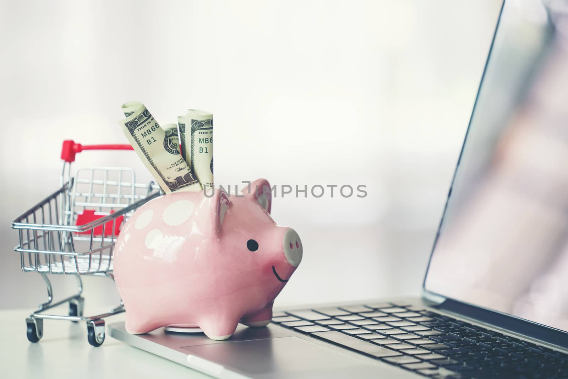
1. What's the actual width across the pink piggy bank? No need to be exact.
0.08 meters
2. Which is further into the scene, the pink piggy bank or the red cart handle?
The red cart handle
